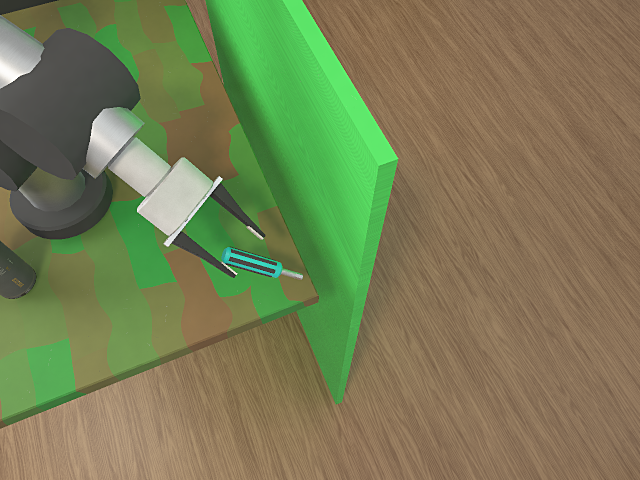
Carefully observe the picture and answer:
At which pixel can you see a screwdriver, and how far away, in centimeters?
(256, 263), 63.0 centimeters

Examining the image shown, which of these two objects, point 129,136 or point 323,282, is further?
point 323,282

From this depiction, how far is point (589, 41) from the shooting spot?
2.272 metres

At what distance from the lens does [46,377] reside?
26.18 inches

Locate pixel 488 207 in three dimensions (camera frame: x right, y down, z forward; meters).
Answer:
(0.614, -0.118, 1.872)

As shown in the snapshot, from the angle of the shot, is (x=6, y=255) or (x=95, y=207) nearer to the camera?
(x=6, y=255)

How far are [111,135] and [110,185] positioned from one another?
11.08 inches

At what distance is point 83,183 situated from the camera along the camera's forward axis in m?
0.755

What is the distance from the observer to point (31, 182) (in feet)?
2.213

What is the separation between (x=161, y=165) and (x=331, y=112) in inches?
7.76

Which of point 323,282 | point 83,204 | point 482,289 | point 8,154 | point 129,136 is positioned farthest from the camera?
point 482,289

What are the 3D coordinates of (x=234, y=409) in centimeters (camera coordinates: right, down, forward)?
(-25.6, 50.8, 153.9)

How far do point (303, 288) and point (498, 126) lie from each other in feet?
5.250

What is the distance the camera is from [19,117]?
1.557 feet

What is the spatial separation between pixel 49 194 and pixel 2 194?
0.487 feet

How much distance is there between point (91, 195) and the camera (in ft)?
2.470

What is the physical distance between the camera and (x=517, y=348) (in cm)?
163.0

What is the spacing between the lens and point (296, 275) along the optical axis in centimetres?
66.1
